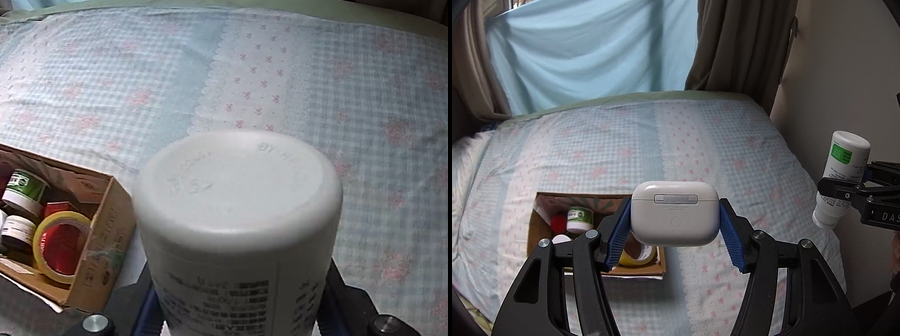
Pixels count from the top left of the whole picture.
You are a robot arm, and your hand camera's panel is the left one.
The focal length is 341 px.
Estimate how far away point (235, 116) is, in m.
0.533
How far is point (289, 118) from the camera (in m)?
0.519
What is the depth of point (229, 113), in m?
0.539
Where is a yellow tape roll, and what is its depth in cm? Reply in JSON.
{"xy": [63, 237], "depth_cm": 42.8}
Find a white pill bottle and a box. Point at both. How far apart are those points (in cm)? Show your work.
White pill bottle: at (240, 237), depth ≈ 6.8 cm
Box: at (96, 237), depth ≈ 37.1 cm
Difference across the image ≈ 17.8 cm
Depth difference = 37.1 − 6.8 = 30.3 cm
Total distance = √(difference across the image² + depth difference²) = √(17.8² + 30.3²) = 35.1 cm
